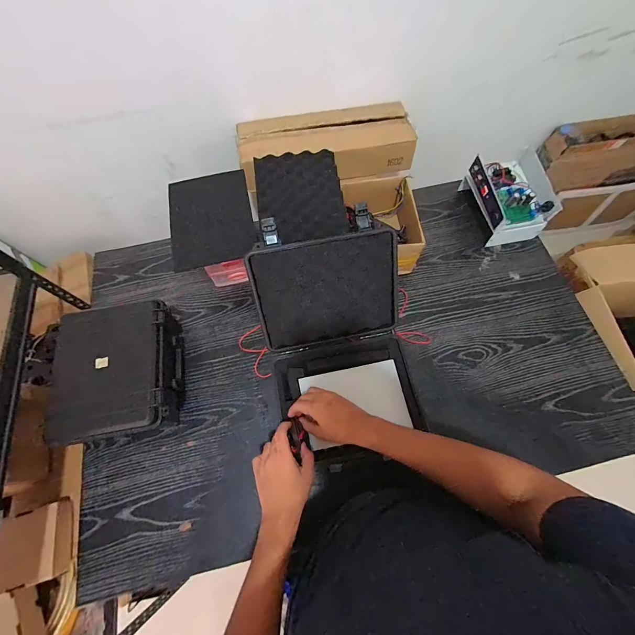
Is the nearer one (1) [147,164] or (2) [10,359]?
(2) [10,359]

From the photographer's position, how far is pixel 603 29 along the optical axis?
1.011 metres

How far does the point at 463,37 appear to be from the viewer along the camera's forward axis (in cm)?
136.9

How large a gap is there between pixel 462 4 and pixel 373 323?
5.285 feet

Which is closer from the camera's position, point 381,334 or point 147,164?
point 381,334

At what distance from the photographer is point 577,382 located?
706 millimetres

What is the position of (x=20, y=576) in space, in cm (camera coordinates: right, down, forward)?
(-67.6, 59.0, 70.4)

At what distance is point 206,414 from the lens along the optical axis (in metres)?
0.690

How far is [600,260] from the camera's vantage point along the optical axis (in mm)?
1030

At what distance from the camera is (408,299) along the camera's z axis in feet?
2.589

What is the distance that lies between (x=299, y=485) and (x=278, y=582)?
12.0cm

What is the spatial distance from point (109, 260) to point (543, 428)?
1155 millimetres

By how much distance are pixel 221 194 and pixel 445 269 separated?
60.4 cm

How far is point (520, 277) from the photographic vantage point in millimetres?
812

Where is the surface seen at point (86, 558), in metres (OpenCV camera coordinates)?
(-0.438, 0.457, 0.586)

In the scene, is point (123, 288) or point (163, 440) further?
point (123, 288)

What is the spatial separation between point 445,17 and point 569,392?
5.376 feet

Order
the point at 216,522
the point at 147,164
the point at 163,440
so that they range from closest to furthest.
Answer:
1. the point at 216,522
2. the point at 163,440
3. the point at 147,164

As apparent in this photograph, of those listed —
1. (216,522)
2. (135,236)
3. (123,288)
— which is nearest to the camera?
(216,522)

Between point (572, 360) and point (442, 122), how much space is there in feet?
4.535

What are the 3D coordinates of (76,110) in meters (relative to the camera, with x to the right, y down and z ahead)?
(-0.837, -0.719, 1.076)

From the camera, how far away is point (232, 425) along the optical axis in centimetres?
68.1

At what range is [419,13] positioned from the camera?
4.578ft
